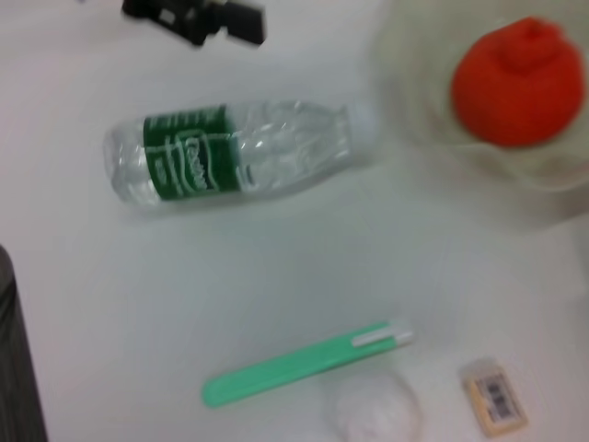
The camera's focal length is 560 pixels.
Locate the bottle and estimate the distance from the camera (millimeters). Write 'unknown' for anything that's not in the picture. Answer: (230,157), 354 millimetres
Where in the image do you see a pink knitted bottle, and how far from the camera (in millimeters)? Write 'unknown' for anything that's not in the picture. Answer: unknown
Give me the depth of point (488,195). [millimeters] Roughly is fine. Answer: 368 millimetres
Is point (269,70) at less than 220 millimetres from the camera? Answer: No
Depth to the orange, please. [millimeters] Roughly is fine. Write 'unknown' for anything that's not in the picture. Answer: 343 millimetres
